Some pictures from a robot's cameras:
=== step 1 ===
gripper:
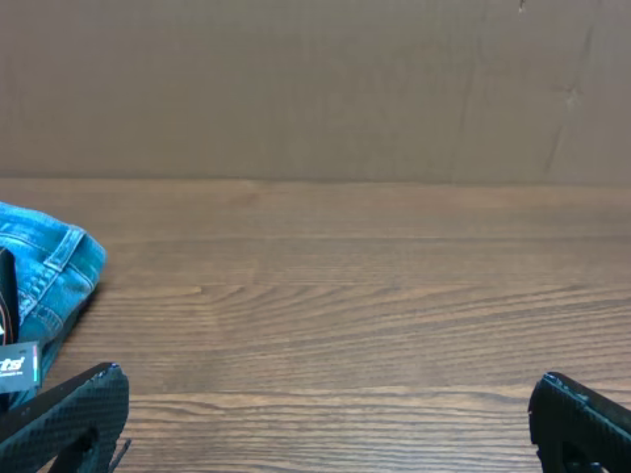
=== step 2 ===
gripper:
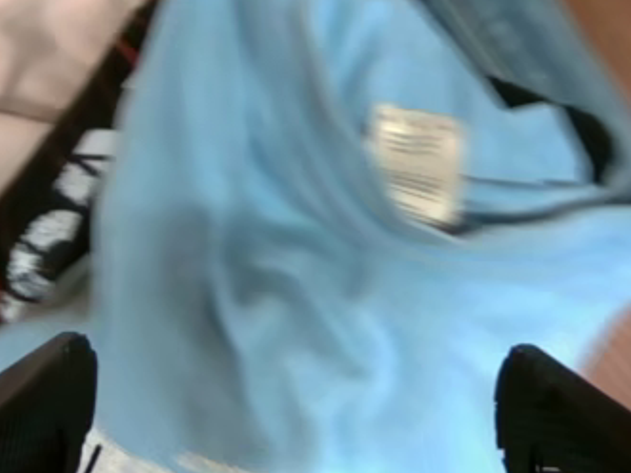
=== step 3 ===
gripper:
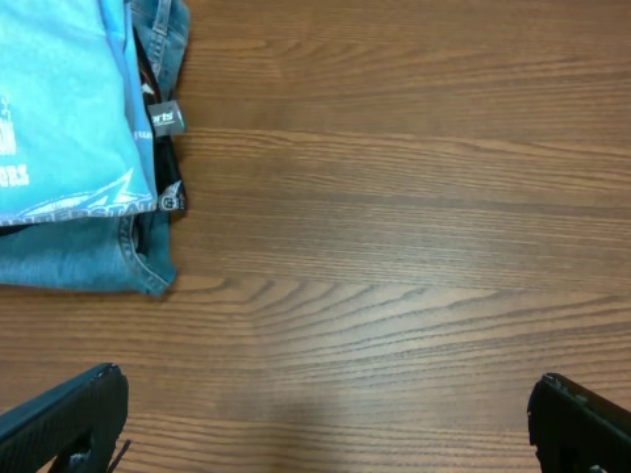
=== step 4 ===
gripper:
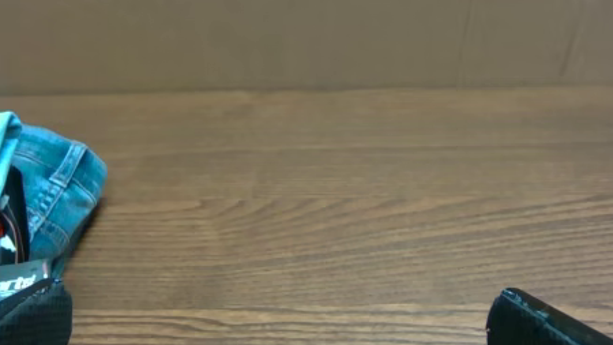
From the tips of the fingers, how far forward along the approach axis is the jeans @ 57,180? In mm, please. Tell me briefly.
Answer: 219 millimetres along the approach axis.
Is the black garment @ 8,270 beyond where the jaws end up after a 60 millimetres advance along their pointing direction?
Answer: Yes.
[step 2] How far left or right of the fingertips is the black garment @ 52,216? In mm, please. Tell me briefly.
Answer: Close to 92 millimetres to the left.
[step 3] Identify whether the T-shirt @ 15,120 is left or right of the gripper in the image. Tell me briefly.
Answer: Looks like left.
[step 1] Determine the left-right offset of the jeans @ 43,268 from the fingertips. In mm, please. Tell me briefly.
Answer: For the jeans @ 43,268: 211 millimetres to the left.
